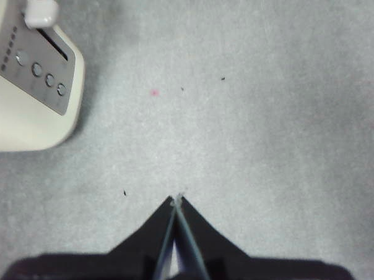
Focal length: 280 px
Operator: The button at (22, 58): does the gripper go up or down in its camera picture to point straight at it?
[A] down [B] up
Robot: B
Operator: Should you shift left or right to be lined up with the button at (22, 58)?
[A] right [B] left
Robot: B
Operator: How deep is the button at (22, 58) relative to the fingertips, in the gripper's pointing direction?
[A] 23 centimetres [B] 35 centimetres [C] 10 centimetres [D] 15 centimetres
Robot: D
